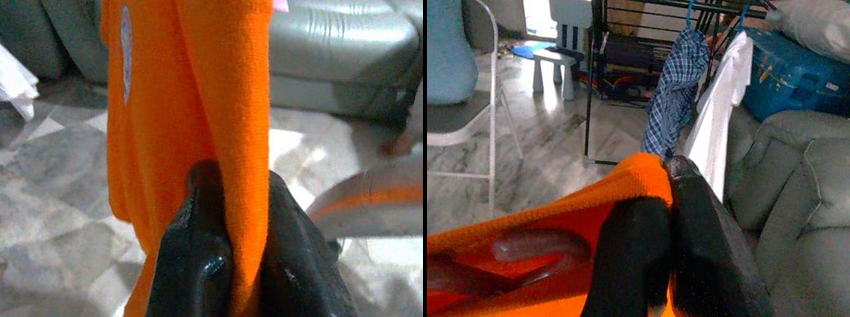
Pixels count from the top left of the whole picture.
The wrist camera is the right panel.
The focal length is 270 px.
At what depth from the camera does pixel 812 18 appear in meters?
1.016

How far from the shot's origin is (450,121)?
86.1 cm

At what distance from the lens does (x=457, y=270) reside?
8.9 centimetres

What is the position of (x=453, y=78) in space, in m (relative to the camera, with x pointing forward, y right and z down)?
(0.897, -0.619, -0.255)

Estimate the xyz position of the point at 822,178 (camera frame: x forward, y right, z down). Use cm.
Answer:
(69.1, 47.7, 6.2)

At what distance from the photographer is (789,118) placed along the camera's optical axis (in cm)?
88.9

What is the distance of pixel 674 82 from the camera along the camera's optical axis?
0.691 meters

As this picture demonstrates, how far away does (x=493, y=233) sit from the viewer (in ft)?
0.258

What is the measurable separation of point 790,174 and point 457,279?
0.949 metres

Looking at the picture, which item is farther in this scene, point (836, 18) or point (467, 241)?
point (836, 18)

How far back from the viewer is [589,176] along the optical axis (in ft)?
4.191

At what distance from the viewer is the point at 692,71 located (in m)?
0.696

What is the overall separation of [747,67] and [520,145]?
3.758 feet

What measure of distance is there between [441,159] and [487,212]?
43.0 cm

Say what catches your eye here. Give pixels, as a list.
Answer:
- hanger [689, 9]

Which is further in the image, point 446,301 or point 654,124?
point 654,124

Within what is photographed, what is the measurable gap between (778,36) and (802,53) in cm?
25.5

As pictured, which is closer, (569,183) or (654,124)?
(654,124)
